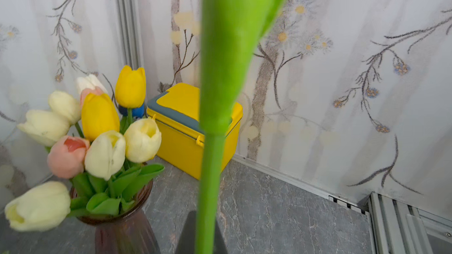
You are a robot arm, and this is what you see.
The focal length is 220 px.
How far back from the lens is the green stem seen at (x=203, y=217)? Around 6.2 centimeters
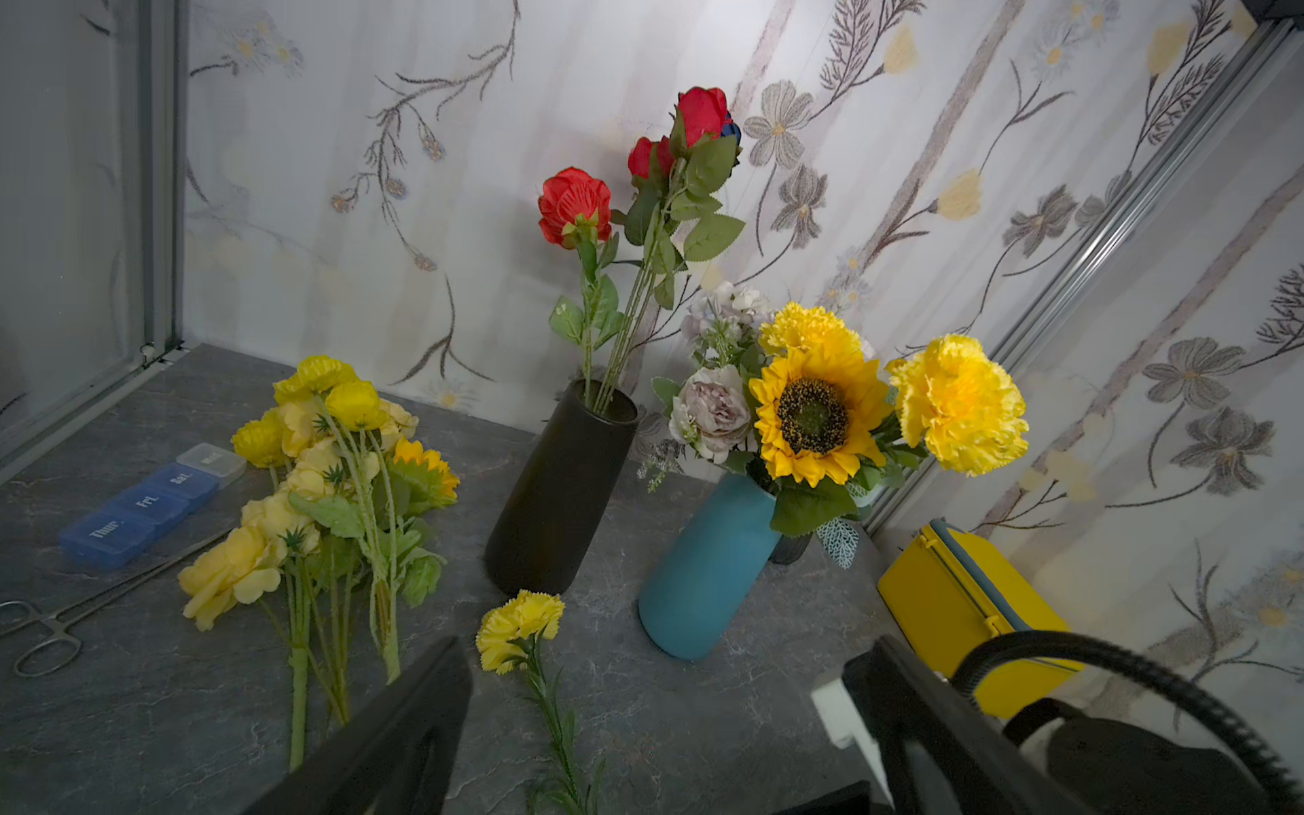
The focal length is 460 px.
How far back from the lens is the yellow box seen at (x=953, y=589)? Around 66.5 centimeters
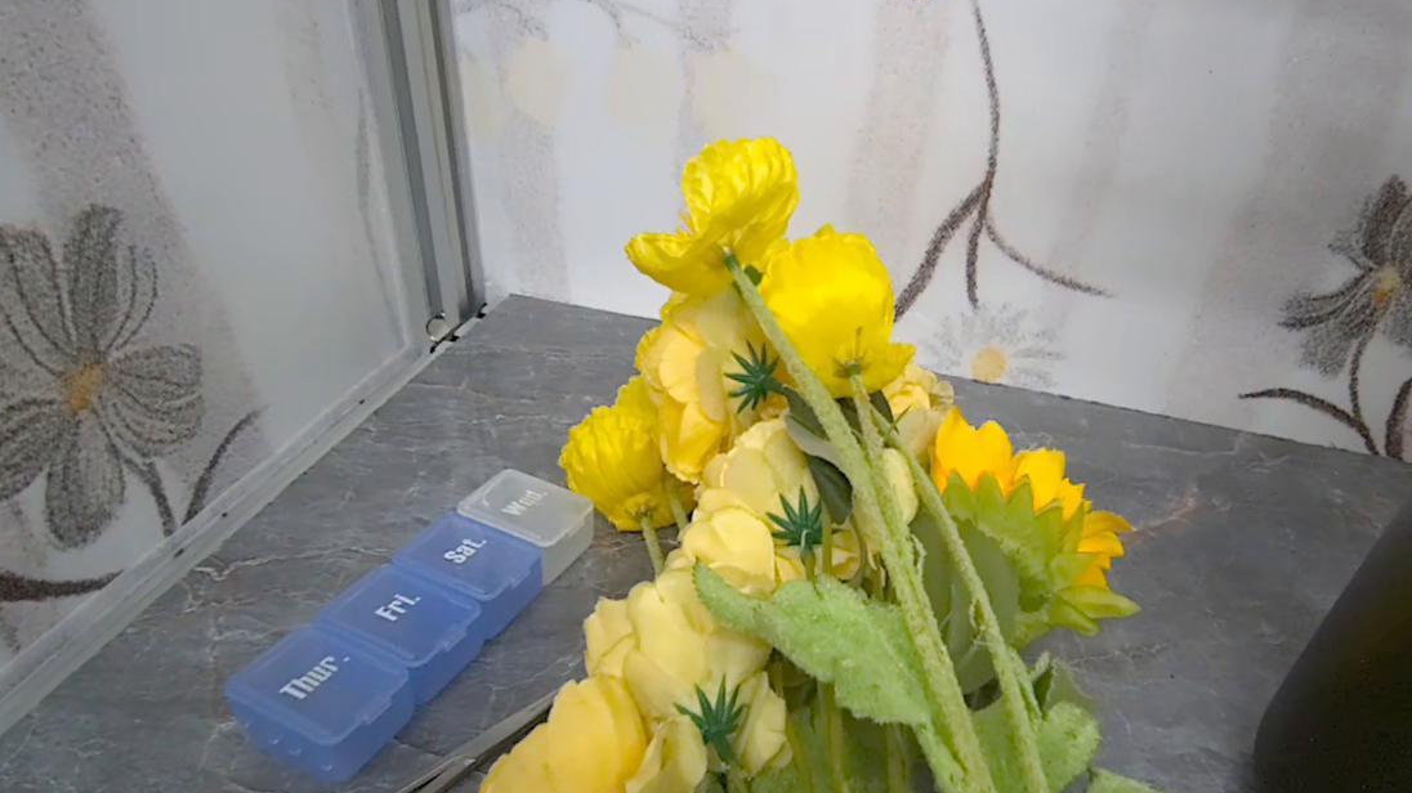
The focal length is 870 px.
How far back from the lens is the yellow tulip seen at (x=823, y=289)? Around 24.0 centimeters
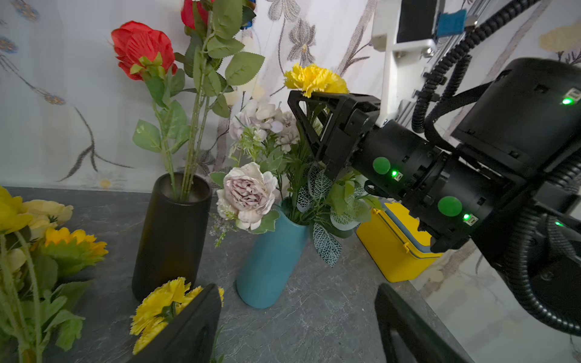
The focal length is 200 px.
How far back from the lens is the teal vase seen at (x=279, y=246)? Around 33.2 centimeters
